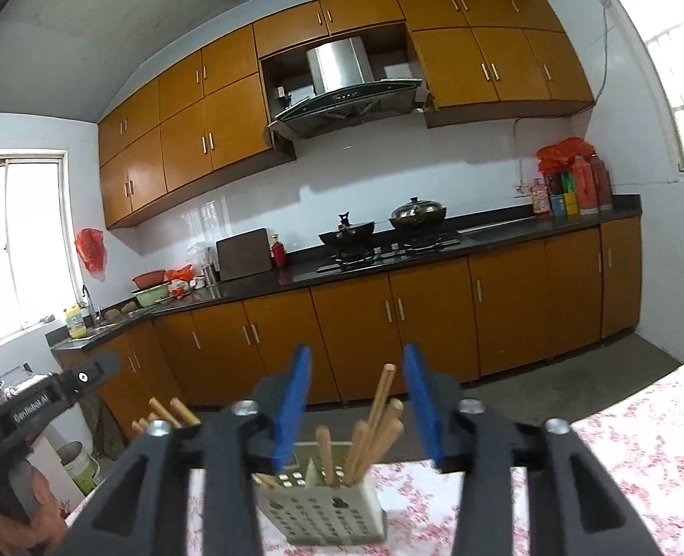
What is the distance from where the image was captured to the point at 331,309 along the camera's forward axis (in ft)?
4.696

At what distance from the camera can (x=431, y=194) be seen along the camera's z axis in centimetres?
177.2

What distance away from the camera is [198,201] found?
6.777 feet

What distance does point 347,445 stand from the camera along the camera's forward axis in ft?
0.891

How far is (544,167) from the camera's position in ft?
4.919

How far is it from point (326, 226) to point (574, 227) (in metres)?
1.487

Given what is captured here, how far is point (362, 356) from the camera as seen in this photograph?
4.803 feet

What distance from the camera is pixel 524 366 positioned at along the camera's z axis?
4.581 feet

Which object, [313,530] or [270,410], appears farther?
[313,530]

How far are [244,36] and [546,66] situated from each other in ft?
6.203

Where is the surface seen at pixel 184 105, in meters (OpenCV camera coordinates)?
(-1.056, -1.133, 1.529)

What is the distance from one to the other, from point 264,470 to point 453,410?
5.8cm

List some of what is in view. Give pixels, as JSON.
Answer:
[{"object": "chopsticks", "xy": [375, 422]}, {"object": "bucket", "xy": [79, 463]}]

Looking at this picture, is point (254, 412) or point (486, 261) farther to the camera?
point (486, 261)

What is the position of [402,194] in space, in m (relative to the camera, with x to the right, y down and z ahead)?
(0.375, -0.528, 1.802)

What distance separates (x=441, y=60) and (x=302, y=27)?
0.853m

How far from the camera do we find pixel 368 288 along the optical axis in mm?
1380

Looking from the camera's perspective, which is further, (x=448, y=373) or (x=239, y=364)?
(x=239, y=364)
